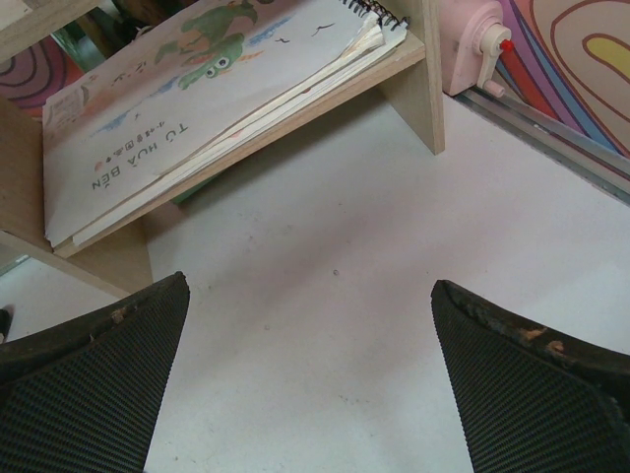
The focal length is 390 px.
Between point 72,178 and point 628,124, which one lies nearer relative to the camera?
point 72,178

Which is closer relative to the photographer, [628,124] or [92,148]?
[92,148]

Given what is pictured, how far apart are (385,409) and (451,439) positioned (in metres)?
0.048

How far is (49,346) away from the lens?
7.9 centimetres

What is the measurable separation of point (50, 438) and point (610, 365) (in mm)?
104

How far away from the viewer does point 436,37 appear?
0.880ft

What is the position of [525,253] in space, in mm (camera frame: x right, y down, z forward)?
(167, 10, 307)

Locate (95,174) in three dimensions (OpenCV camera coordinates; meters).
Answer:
(-0.165, -0.050, 0.292)

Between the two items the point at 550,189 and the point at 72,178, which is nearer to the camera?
the point at 72,178

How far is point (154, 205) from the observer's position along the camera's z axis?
0.288m

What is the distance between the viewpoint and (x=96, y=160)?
0.984 feet

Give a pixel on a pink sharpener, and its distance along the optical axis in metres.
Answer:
(476, 44), 0.363 metres

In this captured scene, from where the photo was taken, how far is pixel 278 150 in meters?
0.442

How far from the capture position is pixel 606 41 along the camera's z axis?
305 millimetres

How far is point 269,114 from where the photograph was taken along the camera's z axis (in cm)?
27.3

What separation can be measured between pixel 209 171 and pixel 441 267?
0.654 feet

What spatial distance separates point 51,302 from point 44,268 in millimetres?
55

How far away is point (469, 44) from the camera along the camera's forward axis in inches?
14.38

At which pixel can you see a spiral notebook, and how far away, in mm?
(207, 109), 283 mm
